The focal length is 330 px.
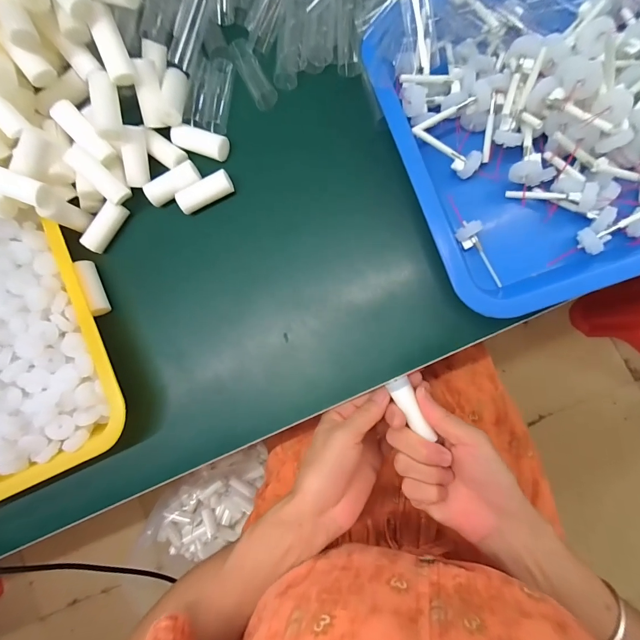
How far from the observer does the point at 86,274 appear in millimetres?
312

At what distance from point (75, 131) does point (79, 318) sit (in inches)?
6.43

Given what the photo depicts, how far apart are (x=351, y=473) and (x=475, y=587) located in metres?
0.104

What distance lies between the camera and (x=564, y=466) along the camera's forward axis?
0.998m

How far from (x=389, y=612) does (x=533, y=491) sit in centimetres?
28.2

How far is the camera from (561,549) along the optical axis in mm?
259

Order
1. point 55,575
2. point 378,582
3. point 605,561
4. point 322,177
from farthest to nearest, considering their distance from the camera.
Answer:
1. point 55,575
2. point 605,561
3. point 322,177
4. point 378,582

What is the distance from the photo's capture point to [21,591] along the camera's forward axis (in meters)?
1.132

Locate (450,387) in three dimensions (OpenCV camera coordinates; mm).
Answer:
(175, 90, 448)

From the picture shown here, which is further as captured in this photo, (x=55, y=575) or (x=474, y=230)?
(x=55, y=575)

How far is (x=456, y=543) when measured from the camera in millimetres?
307

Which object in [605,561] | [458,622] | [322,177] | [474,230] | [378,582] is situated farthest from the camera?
[605,561]

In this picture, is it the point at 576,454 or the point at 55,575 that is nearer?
the point at 576,454

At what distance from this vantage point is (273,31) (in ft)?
0.980

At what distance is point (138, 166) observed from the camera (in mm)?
306

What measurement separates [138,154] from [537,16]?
0.346m

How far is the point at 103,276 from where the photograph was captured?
1.076ft

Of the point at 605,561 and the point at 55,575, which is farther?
the point at 55,575

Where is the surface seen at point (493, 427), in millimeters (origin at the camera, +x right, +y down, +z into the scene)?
(221, 138, 427)

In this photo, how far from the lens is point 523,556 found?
25.2 cm

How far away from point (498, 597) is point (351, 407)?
0.155 metres

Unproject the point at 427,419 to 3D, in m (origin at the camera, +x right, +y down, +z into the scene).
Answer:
(0.087, 0.081, 0.272)

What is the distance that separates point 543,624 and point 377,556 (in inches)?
4.09
